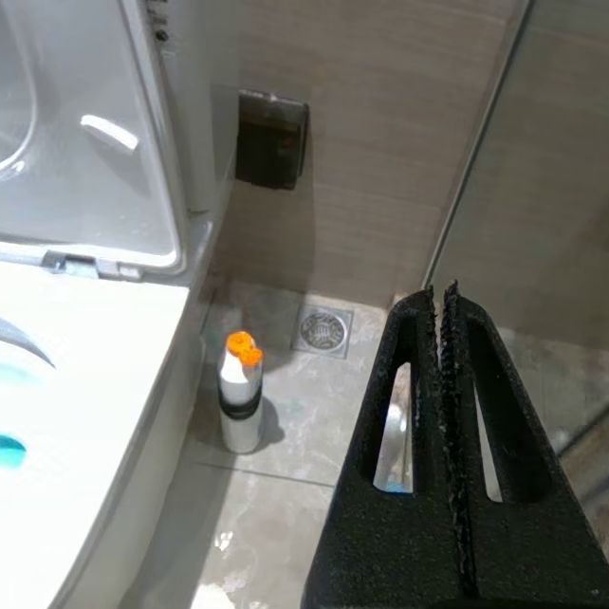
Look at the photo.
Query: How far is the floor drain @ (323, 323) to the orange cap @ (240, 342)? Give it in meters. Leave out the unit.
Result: 0.369
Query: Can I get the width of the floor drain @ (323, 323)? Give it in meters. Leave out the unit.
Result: 0.094
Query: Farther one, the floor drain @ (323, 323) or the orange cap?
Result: floor drain
